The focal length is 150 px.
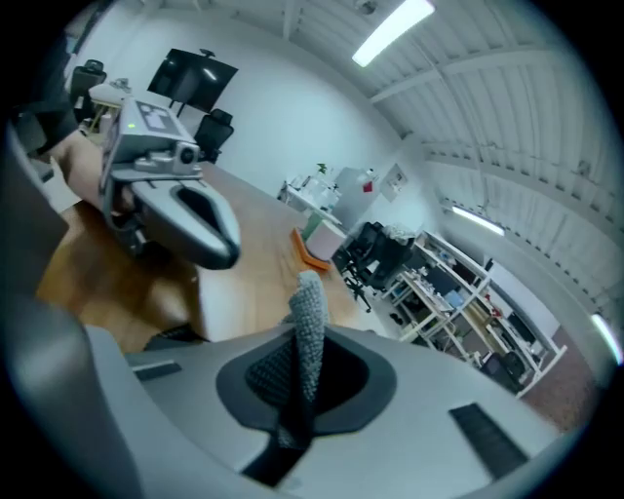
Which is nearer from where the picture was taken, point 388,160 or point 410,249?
point 410,249

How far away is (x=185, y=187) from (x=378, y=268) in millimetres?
1882

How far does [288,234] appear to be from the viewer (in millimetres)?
477

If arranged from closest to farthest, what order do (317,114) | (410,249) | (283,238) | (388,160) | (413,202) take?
(283,238) < (410,249) < (317,114) < (388,160) < (413,202)

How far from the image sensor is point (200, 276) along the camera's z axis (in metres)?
0.170

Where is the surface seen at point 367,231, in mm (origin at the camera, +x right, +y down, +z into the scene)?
(1007, -306, 2547)

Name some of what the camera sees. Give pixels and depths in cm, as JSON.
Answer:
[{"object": "cloth", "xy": [310, 322], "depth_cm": 8.7}]

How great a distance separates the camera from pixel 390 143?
2.091 meters

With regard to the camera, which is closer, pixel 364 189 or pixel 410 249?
pixel 410 249

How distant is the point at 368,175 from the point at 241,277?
91.08 inches

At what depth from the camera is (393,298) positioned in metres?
2.906

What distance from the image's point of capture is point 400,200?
8.597ft

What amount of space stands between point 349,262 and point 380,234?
2.101 feet

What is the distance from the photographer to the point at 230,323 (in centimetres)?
15.1

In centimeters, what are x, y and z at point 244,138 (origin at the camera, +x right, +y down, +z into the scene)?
(-98.9, -162.3, 177.2)

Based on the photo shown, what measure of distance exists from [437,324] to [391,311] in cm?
89.7

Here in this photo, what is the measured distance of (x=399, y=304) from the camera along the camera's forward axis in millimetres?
2802

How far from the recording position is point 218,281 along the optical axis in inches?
7.29
